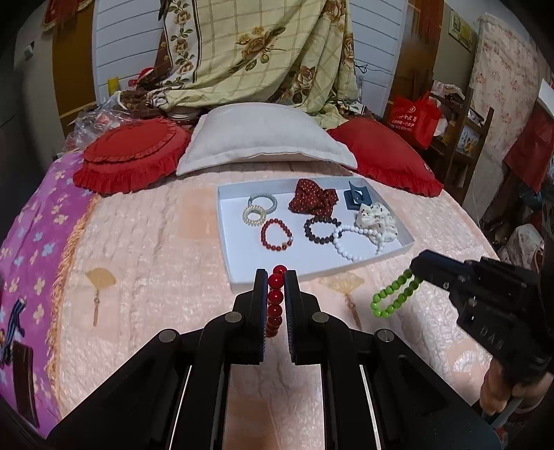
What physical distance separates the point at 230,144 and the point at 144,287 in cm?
34.0

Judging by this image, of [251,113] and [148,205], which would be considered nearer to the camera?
[148,205]

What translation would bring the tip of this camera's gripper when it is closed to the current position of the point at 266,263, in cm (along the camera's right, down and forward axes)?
(-1.1, 2.1, 18.6)

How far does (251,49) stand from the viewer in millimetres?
679

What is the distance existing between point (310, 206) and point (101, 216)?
0.430 m

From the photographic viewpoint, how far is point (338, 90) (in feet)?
2.941

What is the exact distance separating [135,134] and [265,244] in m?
0.442

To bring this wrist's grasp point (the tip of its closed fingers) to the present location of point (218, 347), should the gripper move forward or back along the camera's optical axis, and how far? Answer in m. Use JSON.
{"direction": "back", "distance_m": 0.067}

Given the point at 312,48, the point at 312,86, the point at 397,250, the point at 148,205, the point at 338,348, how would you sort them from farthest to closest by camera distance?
the point at 312,86
the point at 312,48
the point at 148,205
the point at 397,250
the point at 338,348

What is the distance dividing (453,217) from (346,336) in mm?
659

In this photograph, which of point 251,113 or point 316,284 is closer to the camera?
point 316,284

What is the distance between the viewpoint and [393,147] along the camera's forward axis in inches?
21.40

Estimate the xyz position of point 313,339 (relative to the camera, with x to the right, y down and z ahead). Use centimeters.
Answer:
(1.5, 4.2, 7.1)

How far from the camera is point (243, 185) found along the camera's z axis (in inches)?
15.93

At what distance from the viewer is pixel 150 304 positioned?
0.803 ft

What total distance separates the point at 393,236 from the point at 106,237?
54.3cm

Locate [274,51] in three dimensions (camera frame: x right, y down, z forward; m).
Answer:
(-0.001, -0.747, 0.683)

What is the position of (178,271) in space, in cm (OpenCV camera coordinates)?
(-14.2, 6.6, 28.9)

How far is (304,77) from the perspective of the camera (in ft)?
2.596

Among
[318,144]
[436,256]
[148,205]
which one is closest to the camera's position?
[436,256]

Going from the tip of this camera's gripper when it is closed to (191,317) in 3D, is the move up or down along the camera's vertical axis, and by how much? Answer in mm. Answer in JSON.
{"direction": "down", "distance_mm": 83}

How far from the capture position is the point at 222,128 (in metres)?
0.457

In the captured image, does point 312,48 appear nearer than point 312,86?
Yes

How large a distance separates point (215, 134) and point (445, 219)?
0.649 metres

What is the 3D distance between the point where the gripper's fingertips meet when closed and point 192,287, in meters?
0.191

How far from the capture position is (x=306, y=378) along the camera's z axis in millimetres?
205

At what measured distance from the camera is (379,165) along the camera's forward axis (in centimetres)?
54.0
